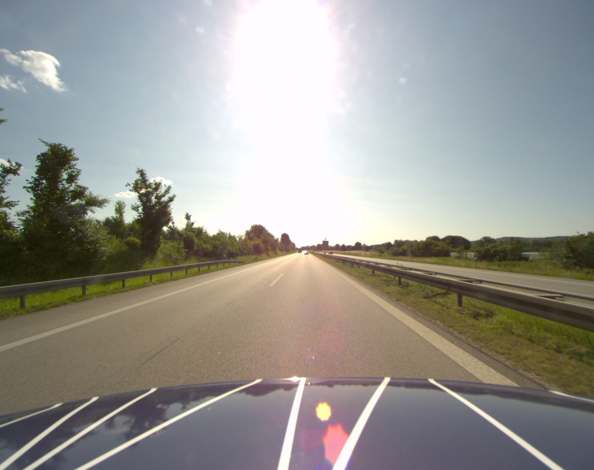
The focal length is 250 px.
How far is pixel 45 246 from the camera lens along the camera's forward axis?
12846mm

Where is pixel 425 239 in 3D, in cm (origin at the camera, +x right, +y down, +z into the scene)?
(2794, 106, 5312)

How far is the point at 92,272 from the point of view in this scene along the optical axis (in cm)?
1438

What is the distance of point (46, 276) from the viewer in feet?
39.2

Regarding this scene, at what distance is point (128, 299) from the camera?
31.1 ft

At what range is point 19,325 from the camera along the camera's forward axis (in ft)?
20.8

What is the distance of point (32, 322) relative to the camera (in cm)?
658

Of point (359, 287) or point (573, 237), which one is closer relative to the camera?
point (359, 287)

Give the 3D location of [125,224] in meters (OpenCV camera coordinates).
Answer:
(-15.32, -0.89, 22.78)

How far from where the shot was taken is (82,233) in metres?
13.6

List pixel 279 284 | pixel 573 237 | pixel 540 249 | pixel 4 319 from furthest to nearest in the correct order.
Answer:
1. pixel 540 249
2. pixel 573 237
3. pixel 279 284
4. pixel 4 319

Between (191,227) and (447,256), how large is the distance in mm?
44505

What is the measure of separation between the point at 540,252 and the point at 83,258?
43752mm

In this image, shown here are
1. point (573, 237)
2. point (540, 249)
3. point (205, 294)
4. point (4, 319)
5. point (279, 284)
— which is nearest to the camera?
point (4, 319)

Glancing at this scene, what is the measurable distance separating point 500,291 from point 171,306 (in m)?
12.0

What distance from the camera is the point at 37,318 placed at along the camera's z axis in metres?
6.99

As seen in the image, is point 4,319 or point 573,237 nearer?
point 4,319

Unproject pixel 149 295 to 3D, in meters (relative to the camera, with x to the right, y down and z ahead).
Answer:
(-6.00, 2.50, 10.12)

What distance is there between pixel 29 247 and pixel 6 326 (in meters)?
8.08

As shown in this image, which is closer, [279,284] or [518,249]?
[279,284]

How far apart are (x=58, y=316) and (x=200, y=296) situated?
3886 millimetres

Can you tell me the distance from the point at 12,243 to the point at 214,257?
22644mm

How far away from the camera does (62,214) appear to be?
13100mm
